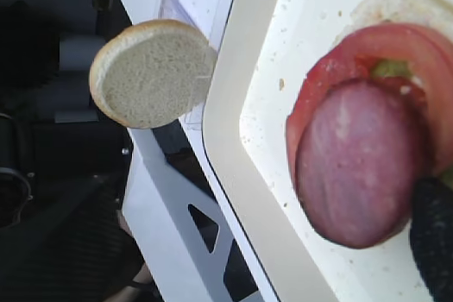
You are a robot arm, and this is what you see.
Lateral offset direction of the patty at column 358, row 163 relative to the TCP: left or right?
Right.
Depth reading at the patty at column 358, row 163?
About 13.1 cm.
